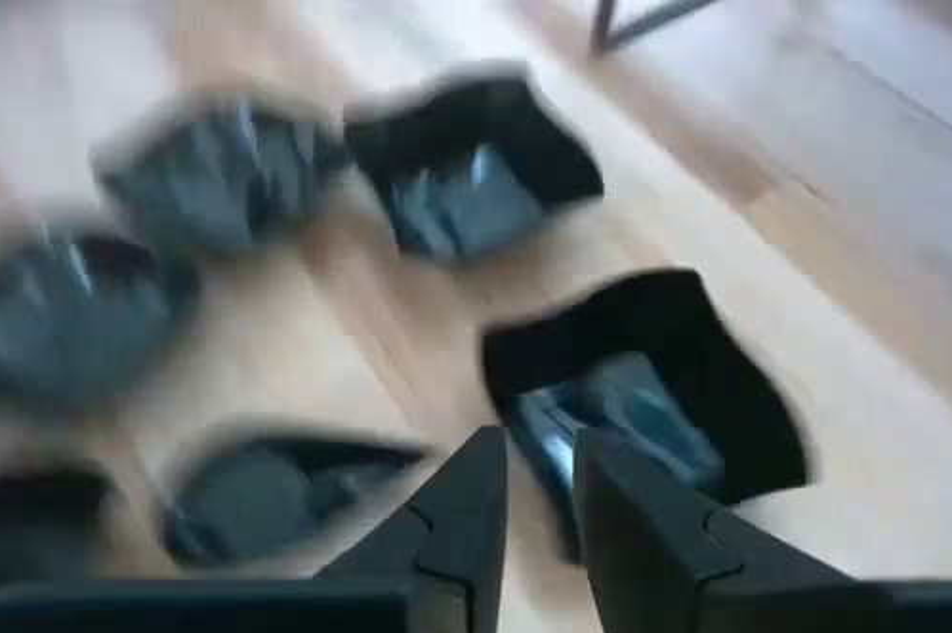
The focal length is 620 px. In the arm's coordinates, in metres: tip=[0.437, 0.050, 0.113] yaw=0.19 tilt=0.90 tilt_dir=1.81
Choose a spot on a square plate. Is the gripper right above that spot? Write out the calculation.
Square plate: at (645, 399)
Spot straight below the gripper: (531, 570)
Error right in the image ≈ 0.040 m
Error up in the image ≈ 0.051 m
Image right, in the arm's axes = (cos(yaw), sin(yaw)) = (cos(0.19), sin(0.19)) = (0.982, 0.189)
Image up, in the arm's axes = (-sin(yaw), cos(yaw)) = (-0.189, 0.982)
Move = error right × image right + error up × image up = 0.040 × (0.982, 0.189) + 0.051 × (-0.189, 0.982) = (0.030, 0.058) m
Goal = tip + move = (0.437, 0.050) + (0.030, 0.058) = (0.467, 0.108) m
Distance to move = √(0.030² + 0.058²) = 0.065 m
Lined up (within 0.02 m)? 0.065 ≥ 0.02, so no
